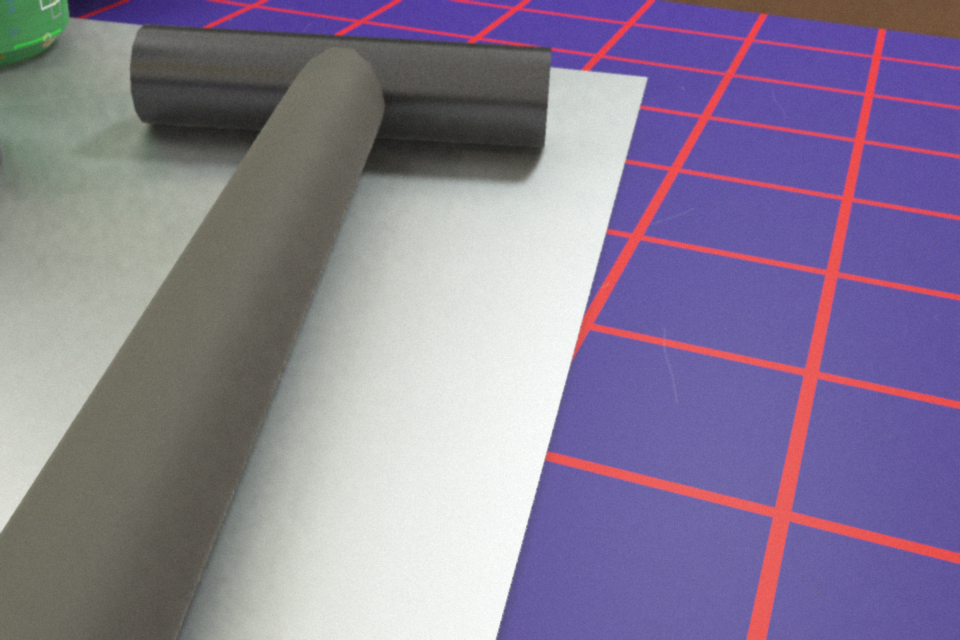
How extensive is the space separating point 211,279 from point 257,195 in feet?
0.111

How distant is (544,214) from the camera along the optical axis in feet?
0.896

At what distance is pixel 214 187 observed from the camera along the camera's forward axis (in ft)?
0.916

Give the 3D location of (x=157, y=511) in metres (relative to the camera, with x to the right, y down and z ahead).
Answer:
(-0.040, 0.024, 0.140)

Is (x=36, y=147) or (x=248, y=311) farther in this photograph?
(x=36, y=147)

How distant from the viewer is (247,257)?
194 millimetres

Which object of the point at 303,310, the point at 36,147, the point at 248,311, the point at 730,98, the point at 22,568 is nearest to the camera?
the point at 22,568

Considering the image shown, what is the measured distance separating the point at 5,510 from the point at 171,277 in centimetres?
4.5

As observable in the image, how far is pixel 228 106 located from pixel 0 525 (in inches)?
6.18

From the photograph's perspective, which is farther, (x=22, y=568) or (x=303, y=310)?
(x=303, y=310)

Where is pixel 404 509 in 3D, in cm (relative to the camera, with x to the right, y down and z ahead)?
(-1.2, 3.0, 17.6)

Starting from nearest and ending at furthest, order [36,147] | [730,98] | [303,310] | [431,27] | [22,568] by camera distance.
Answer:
[22,568]
[303,310]
[36,147]
[730,98]
[431,27]

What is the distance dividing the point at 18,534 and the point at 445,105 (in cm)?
18.7

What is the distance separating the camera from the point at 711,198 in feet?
0.945

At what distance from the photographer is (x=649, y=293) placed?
24.3 centimetres

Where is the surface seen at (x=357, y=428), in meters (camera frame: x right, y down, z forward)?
(-0.021, 0.019, 0.194)

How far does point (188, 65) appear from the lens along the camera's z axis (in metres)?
0.296

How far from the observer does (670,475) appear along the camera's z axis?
0.617ft

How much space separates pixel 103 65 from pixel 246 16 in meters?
0.074

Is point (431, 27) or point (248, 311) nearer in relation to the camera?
point (248, 311)

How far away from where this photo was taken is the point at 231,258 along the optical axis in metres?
0.192

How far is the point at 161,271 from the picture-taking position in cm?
24.1

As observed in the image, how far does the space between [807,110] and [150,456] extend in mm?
262
